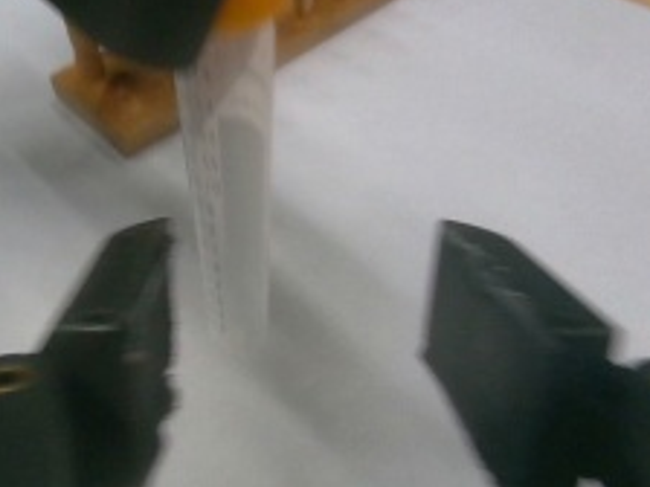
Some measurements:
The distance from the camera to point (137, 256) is 90 millimetres.
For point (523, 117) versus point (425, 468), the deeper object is point (523, 117).
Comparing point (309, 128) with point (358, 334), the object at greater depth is point (309, 128).
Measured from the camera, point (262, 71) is 104 millimetres away.
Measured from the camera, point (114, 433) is 75 millimetres away.
